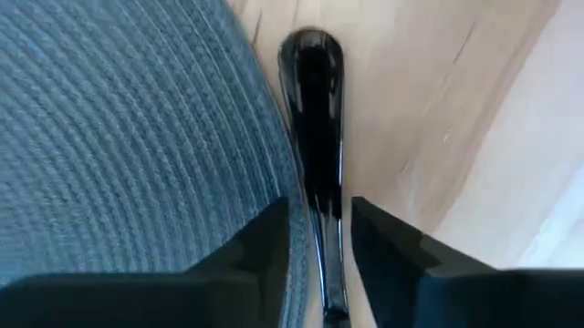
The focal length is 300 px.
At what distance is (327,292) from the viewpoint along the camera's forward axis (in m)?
0.12

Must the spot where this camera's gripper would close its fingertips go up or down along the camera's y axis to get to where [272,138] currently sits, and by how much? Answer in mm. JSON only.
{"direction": "up", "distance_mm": 28}

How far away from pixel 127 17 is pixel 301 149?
72 mm

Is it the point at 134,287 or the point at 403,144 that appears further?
the point at 403,144

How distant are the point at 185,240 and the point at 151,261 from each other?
0.72 inches

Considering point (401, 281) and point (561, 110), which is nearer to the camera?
point (401, 281)

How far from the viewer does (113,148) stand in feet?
0.35

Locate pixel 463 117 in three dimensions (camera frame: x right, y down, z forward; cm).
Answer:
(6.2, -1.7, 10.5)

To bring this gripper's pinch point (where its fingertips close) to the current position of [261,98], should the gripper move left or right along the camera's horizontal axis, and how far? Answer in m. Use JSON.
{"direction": "left", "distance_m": 0.021}

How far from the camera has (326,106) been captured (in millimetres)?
98

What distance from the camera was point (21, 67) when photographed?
10.1cm

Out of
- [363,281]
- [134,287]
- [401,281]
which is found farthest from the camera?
[363,281]

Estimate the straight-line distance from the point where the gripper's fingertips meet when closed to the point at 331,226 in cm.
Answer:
0.7

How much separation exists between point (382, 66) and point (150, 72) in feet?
0.26

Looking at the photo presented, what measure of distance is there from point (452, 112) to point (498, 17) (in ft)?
0.11

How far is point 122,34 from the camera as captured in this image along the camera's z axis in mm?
97

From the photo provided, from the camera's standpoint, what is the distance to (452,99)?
0.339 ft

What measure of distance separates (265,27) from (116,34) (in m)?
0.05

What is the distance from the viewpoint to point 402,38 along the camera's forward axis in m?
0.10

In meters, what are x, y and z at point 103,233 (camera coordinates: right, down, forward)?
(-0.076, 0.028, 0.118)

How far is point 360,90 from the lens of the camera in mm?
103

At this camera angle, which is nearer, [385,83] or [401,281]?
[401,281]

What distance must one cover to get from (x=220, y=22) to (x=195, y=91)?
0.02 metres

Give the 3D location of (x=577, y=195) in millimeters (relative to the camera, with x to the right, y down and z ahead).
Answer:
(110, 12, 112)

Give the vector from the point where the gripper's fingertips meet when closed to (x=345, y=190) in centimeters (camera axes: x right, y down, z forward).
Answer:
(1.0, -0.9, 0.2)

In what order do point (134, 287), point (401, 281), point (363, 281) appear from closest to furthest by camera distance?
point (134, 287) → point (401, 281) → point (363, 281)

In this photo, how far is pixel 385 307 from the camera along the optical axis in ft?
0.25
